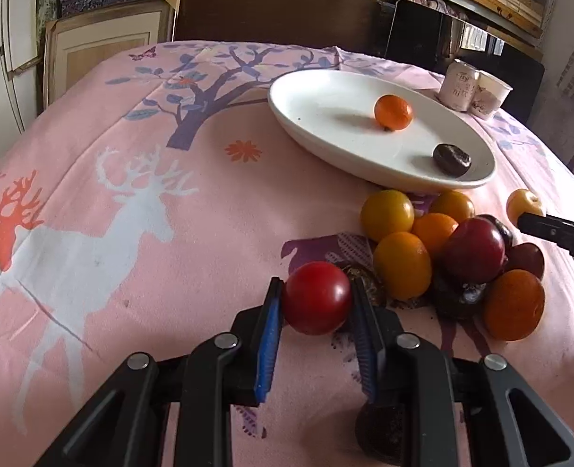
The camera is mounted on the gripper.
Input: Depth of pixel (227, 358) from the viewer? Round it.
Output: Roughly 7 cm.
Input: Depth of pixel (93, 208) from the viewer? Round it.
Output: Roughly 18 cm.
Input: Depth of pixel (320, 211) from the viewer? Round it.
Output: Roughly 21 cm.
Input: Depth of pixel (215, 377) from the viewer? Round it.
Output: Roughly 6 cm.
Input: Depth of pixel (286, 34) from the viewer? Round it.
Output: Roughly 96 cm.
Input: Depth of pixel (521, 61) from the viewer? Round it.
Output: Roughly 90 cm.
Input: What's the distance between pixel (320, 211) and pixel (227, 358)? Round it.
Output: Roughly 15 cm.
Input: Pixel (455, 65) — depth? Round it.
Output: Roughly 39 cm.
